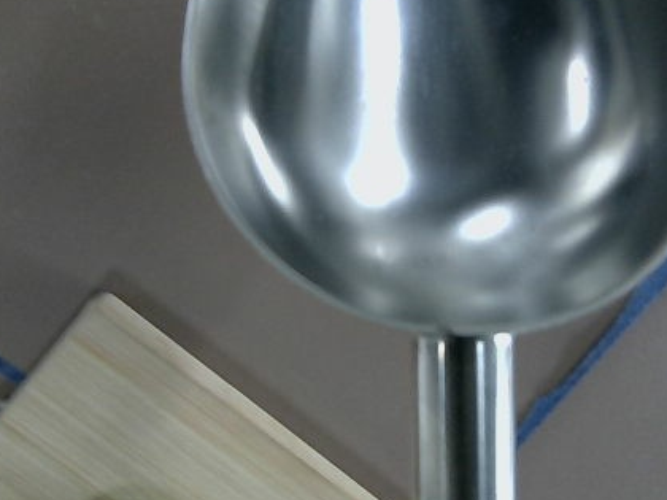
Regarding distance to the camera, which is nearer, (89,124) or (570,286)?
(570,286)

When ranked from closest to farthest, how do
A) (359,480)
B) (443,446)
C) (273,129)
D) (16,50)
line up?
(443,446)
(273,129)
(16,50)
(359,480)

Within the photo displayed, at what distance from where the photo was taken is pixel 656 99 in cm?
12.7

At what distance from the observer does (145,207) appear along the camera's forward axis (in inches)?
12.56

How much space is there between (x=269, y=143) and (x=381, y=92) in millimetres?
22

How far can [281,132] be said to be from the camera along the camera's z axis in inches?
5.03

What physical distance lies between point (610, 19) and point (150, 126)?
22.6 cm

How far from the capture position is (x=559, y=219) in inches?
4.78

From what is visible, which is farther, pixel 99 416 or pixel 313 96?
pixel 99 416

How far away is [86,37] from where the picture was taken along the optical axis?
31.0 cm

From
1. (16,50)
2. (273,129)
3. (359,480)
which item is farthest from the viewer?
(359,480)

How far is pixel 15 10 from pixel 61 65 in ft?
0.090

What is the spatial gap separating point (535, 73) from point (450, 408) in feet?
0.190

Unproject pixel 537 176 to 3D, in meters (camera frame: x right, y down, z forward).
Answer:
(0.034, -0.012, 0.121)

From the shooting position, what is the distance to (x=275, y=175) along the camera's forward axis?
12.8 centimetres

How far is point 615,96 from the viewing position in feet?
0.408

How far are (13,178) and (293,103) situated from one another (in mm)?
228

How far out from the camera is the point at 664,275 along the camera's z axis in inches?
12.58

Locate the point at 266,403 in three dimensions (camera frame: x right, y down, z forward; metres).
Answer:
(-0.030, 0.068, 0.330)

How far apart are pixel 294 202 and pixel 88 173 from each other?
0.214 m

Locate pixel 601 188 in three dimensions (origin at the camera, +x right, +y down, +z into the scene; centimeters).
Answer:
(4.6, -1.1, 12.3)

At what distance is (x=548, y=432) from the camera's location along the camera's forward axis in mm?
330
